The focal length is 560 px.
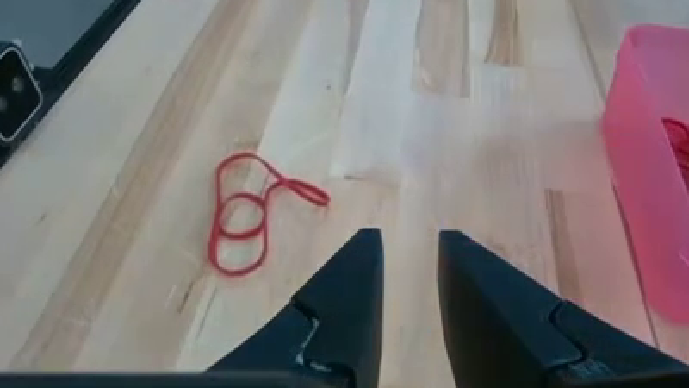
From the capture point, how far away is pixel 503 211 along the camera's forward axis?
12.68 inches

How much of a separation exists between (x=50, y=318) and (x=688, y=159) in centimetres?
37.7

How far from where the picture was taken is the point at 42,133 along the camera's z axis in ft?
1.150

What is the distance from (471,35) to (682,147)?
0.180 m

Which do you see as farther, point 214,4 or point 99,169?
point 214,4

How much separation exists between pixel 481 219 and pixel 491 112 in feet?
0.324

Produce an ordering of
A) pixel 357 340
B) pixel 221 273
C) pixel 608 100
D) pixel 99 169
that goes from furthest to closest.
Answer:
pixel 608 100, pixel 99 169, pixel 221 273, pixel 357 340

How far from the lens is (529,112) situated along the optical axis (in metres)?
0.384

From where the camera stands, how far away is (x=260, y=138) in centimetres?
35.6

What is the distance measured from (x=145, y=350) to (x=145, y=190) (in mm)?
99

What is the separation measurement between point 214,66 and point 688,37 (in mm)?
319

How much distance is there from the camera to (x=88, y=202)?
316 mm

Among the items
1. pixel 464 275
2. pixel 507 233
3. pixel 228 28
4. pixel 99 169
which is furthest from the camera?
pixel 228 28

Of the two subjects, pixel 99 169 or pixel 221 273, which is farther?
pixel 99 169

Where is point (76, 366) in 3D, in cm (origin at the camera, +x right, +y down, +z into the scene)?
(-11.6, 7.5, 25.3)

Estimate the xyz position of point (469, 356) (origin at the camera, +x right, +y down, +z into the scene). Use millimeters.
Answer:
(20, 25, 88)

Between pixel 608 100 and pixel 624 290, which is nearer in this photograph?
pixel 624 290

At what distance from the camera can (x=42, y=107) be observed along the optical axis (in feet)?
1.178

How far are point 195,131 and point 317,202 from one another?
9.7cm

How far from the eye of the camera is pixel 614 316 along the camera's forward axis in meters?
0.277

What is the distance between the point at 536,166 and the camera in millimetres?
349

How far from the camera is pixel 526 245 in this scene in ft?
1.004

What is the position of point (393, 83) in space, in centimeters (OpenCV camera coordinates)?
(3.6, -8.0, 40.0)
